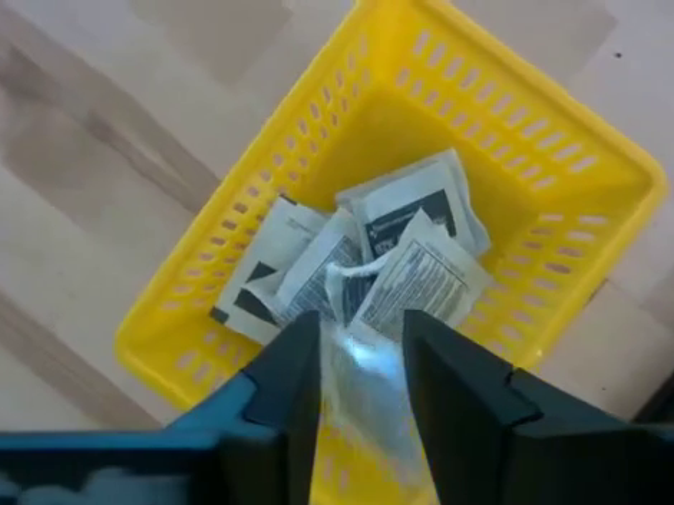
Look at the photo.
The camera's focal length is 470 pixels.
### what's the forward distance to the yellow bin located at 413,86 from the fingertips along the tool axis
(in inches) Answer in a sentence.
In the gripper's forward direction, the gap from the tips to the yellow bin located at 413,86 measures 4.0in.

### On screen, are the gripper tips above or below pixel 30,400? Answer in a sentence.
The gripper tips appear above pixel 30,400 in the image.

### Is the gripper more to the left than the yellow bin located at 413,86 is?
yes

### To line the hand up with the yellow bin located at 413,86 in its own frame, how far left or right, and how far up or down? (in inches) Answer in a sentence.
To center the yellow bin located at 413,86 on the tool axis, the gripper moves 0.9in to the right and 2.1in up.

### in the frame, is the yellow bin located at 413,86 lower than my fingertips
No.

